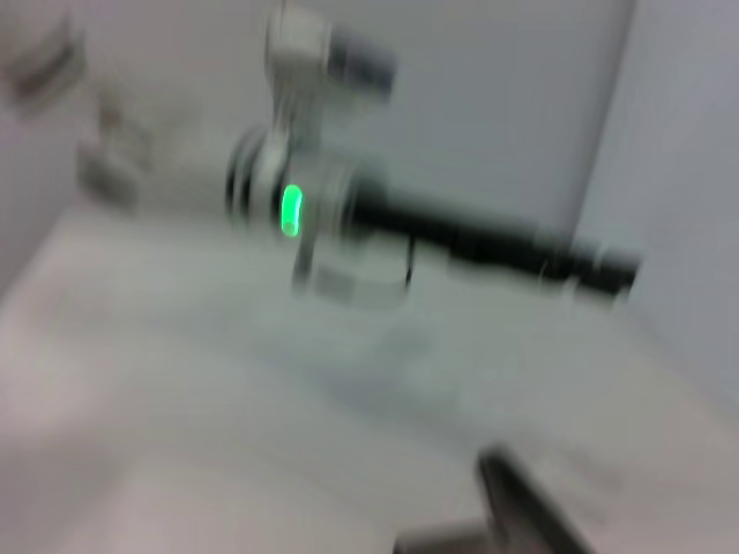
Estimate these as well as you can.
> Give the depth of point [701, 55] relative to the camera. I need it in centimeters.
approximately 60.9 centimeters
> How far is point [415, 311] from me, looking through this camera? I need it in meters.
approximately 0.614 meters
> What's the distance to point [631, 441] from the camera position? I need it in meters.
approximately 0.511 meters
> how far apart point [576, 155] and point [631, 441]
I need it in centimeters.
approximately 37.6 centimeters
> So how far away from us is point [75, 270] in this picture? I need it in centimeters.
approximately 57.8 centimeters
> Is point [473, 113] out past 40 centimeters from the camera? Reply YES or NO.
YES
